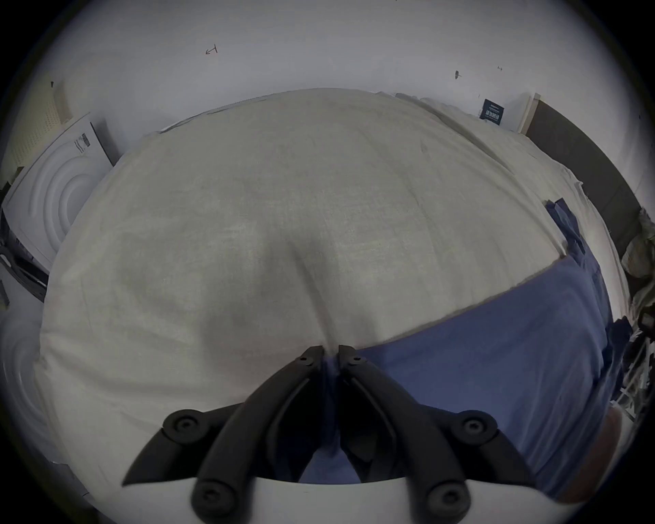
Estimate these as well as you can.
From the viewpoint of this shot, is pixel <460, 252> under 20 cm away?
yes
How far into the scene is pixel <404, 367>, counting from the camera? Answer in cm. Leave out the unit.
10.0
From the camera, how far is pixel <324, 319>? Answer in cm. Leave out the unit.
11.8
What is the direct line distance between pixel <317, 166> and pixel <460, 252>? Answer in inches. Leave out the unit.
6.8
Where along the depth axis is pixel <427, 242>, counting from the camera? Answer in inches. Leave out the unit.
5.9
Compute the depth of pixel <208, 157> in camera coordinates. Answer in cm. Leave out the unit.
23.4
